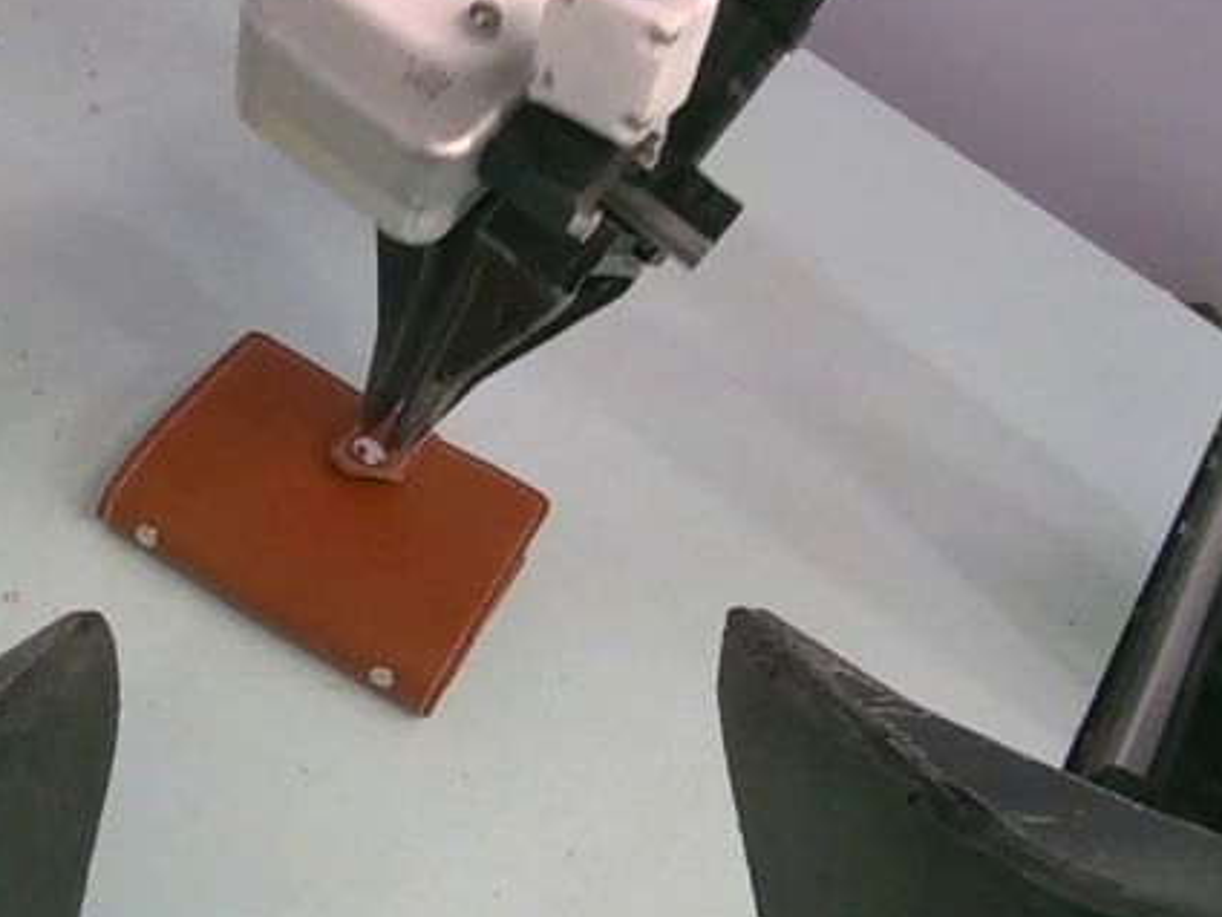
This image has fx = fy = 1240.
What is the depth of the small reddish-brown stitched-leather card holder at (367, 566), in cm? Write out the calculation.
Real span ≈ 10.5 cm
Edge pixels: (165, 417), (492, 613)
Apparent span = √((492 − 165)² + (613 − 417)²) = 381 px
Distance from the camera = focal length × real span ÷ apparent span = 1240 × 10.5 ÷ 381 = 34.2 cm
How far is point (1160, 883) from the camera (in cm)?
6.8
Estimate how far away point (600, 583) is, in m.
0.380
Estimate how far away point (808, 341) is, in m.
0.490
